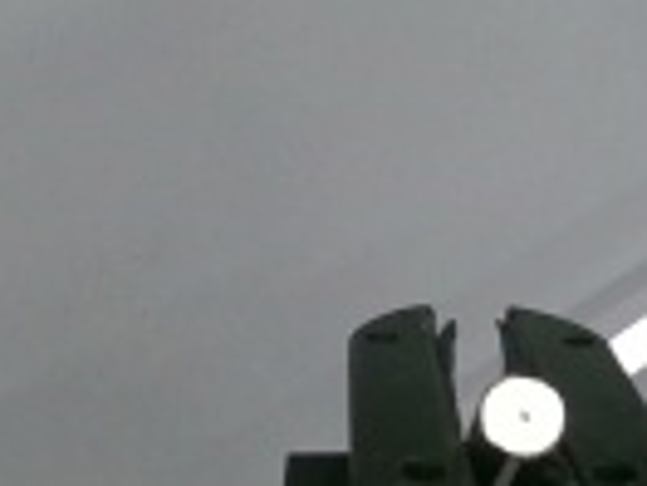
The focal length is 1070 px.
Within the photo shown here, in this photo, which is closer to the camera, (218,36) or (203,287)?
(203,287)

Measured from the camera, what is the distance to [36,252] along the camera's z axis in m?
0.167

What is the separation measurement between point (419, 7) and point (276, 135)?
0.036 metres

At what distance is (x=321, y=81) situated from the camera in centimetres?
18.3

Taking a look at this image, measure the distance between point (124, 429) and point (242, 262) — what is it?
31mm

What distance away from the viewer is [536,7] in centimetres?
19.0

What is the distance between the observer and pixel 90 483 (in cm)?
14.8

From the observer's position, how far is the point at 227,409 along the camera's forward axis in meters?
0.153

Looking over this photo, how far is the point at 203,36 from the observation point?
0.616 ft

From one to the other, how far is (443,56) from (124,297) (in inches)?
2.68

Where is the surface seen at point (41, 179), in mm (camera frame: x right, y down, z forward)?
(-45, -10, 173)

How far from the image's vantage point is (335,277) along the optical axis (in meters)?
0.164

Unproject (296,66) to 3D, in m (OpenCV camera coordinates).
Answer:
(-0.004, -0.030, 0.184)

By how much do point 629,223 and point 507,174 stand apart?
0.82 inches

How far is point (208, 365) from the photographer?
0.157 meters

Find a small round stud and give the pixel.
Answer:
[517,409]

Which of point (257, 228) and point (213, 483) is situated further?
point (257, 228)
